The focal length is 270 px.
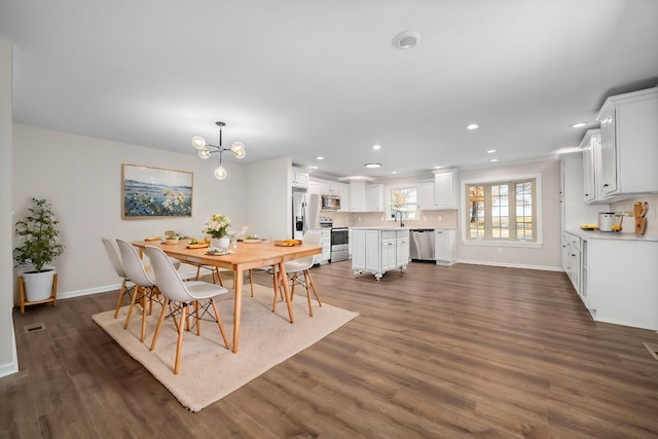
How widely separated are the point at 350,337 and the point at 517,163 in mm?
5780

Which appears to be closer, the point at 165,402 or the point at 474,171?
the point at 165,402

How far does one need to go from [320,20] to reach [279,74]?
739 millimetres

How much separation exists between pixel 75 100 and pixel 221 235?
2.10 meters

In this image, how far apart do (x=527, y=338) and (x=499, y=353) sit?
51cm

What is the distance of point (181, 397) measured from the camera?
1.69m

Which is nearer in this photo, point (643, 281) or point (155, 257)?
point (155, 257)

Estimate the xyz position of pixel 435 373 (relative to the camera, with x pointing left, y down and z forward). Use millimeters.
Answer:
(-769, 1114, 1947)

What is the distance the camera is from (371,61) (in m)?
2.14

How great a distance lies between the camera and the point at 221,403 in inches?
65.0

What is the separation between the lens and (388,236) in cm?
506

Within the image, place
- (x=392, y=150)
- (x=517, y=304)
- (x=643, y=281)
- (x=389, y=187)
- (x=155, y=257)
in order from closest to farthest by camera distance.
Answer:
(x=155, y=257)
(x=643, y=281)
(x=517, y=304)
(x=392, y=150)
(x=389, y=187)

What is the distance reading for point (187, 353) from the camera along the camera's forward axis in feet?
7.39

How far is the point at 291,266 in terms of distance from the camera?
341 centimetres

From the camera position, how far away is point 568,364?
2.06 m

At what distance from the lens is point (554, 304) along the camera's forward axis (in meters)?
3.45

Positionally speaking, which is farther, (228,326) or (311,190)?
(311,190)

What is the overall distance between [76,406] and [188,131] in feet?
10.7

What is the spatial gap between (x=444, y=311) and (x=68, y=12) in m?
4.12

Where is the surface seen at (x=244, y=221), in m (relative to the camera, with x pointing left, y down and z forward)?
(1.95, 0.05, 6.19)

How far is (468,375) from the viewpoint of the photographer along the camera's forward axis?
192 centimetres

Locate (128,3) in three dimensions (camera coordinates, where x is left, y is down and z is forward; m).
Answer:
(1.16, -1.25, 1.56)

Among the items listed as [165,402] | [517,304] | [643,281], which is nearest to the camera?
[165,402]
